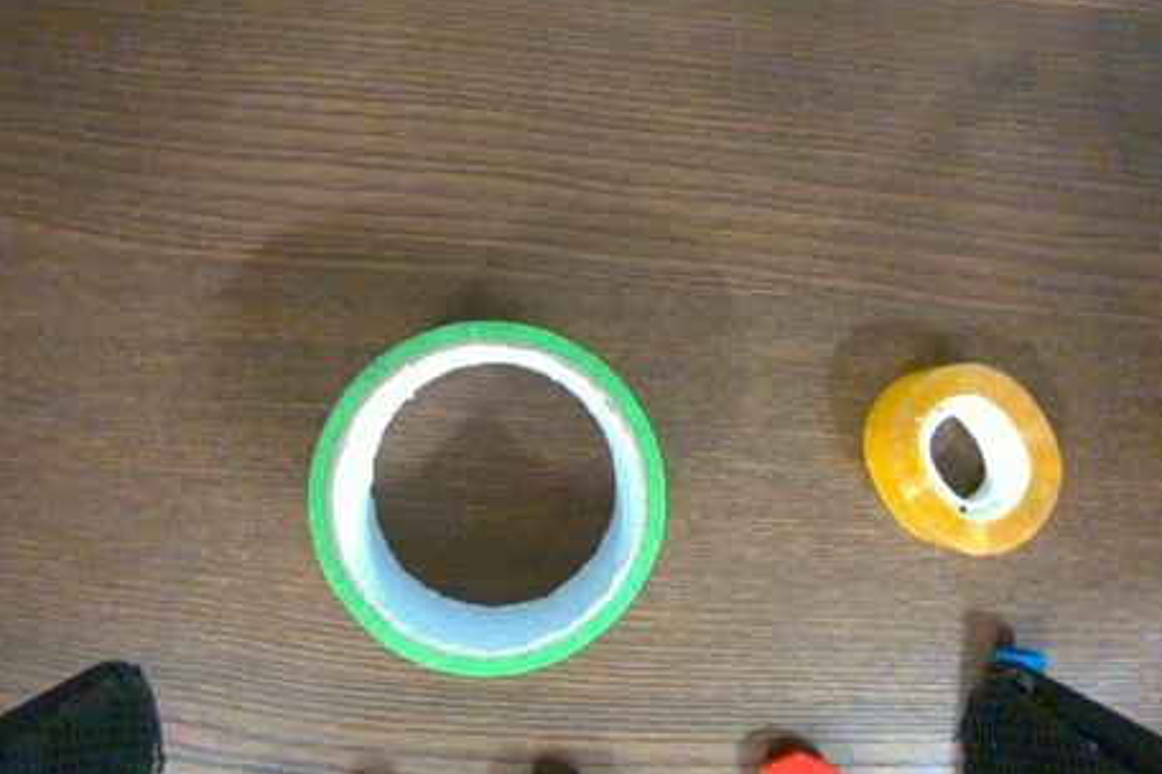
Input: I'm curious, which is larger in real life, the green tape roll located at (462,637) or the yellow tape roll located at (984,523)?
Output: the green tape roll
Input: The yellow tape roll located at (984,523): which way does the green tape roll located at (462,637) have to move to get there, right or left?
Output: right
